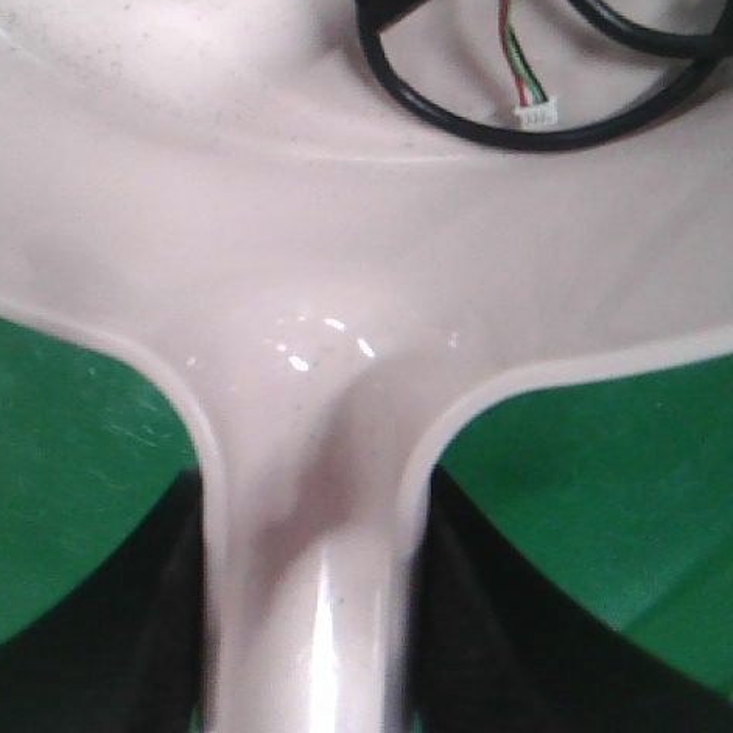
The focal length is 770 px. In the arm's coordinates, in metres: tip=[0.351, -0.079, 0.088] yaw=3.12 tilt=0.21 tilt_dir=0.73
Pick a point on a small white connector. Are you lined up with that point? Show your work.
Small white connector: at (537, 117)
Spot straight below the gripper: (315, 515)
Gap right in the picture ≈ 0.033 m
Gap up in the picture ≈ 0.049 m
Picture right, in the arm's axes = (cos(yaw), sin(yaw)) = (cos(3.12), sin(3.12)) = (-1.000, 0.022)
Picture up, in the arm's axes = (-sin(yaw), cos(yaw)) = (-0.022, -1.000)
Move = gap right * picture right + gap up * picture up = 0.033 * (-1.000, 0.022) + 0.049 * (-0.022, -1.000) = (-0.034, -0.048) m
New position = tip + move = (0.351, -0.079) + (-0.034, -0.048) = (0.317, -0.127) m
Distance to move = sqrt((-0.034)^2 + (-0.048)^2) = 0.059 m
Lined up (within 0.02 m)? 0.059 >= 0.02, so no
